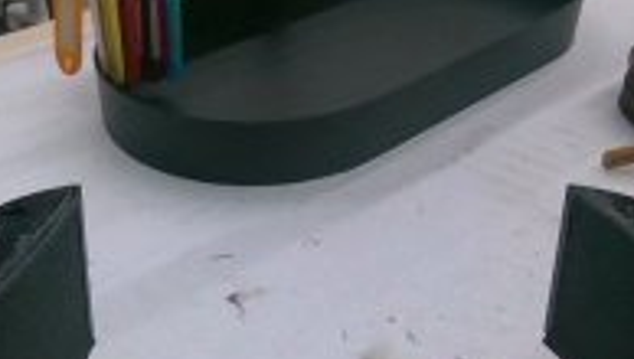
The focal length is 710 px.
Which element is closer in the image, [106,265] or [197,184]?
[106,265]

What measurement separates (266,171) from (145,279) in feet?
0.231

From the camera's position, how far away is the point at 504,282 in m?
0.248

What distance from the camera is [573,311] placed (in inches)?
4.37

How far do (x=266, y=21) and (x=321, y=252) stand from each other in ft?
0.695

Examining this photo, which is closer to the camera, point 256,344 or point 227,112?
point 256,344

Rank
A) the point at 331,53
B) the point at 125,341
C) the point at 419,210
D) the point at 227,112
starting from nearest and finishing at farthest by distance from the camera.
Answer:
1. the point at 125,341
2. the point at 419,210
3. the point at 227,112
4. the point at 331,53

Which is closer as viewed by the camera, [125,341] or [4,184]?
[125,341]

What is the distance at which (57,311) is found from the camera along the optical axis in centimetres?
9.2

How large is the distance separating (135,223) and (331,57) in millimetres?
169

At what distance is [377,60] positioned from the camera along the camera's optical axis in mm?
393

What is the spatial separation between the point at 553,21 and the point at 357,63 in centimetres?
10.1

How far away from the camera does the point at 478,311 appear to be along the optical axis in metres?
0.235

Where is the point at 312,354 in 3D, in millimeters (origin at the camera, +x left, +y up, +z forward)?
(2, -54, 217)

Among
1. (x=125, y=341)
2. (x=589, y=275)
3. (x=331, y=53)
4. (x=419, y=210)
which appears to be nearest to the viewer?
(x=589, y=275)

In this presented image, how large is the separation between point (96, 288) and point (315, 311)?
0.249ft

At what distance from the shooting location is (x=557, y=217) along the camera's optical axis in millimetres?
280

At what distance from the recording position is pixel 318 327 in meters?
0.226

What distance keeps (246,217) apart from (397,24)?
205mm

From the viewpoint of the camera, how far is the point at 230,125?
27.5cm

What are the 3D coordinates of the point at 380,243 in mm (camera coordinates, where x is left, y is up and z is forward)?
(-23, -24, 263)

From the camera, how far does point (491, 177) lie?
301 mm

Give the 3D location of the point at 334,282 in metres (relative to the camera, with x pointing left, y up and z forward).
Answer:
(-0.006, -0.036, 0.245)
